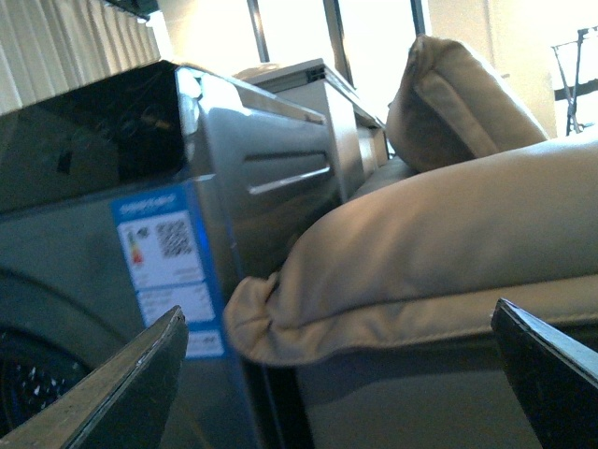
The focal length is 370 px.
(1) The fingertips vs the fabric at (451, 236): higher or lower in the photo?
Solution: lower
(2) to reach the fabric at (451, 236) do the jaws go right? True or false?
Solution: true
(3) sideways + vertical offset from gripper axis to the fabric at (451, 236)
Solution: 3.6 inches to the right, 2.3 inches down
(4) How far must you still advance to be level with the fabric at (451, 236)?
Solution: 5.3 inches
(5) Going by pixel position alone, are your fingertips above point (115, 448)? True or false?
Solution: true
